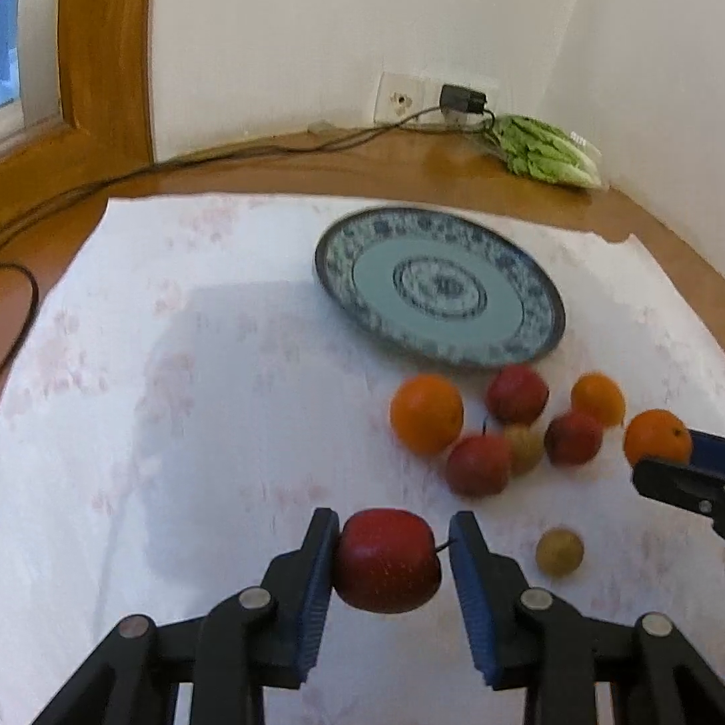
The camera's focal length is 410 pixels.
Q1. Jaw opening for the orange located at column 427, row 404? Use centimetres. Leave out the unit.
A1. 3.5

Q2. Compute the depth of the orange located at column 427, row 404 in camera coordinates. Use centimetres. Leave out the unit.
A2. 18.1

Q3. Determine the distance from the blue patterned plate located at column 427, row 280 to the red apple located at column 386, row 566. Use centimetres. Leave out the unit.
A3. 21.9

